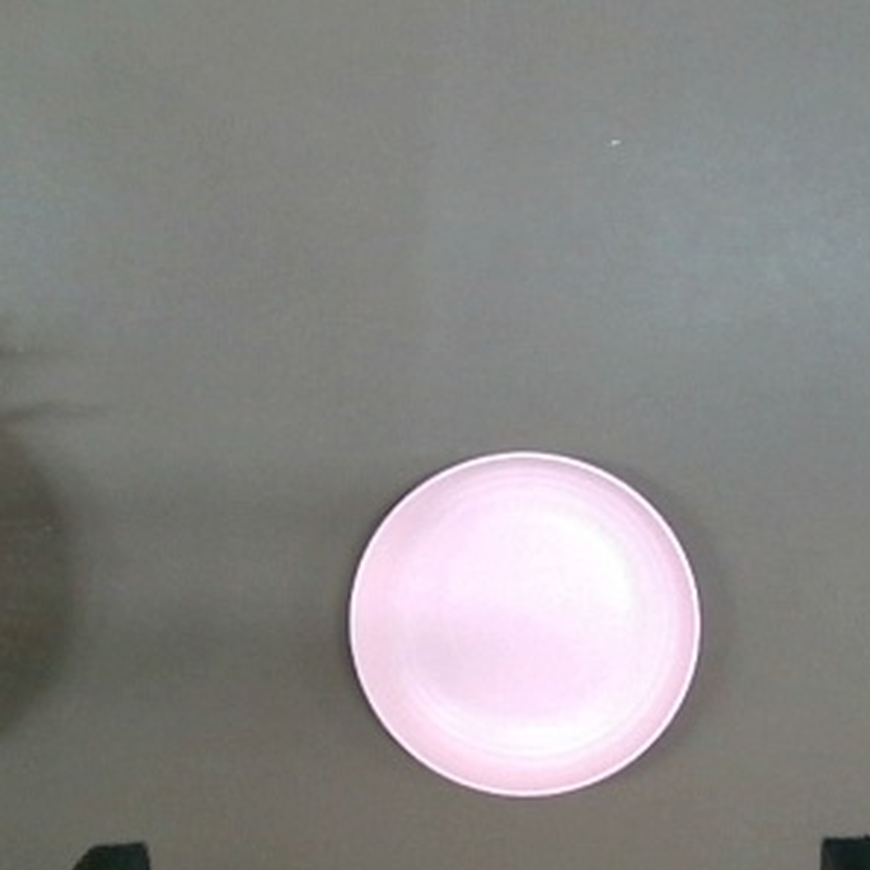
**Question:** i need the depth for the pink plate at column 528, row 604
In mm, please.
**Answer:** 652 millimetres

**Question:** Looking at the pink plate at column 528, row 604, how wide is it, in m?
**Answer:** 0.196 metres

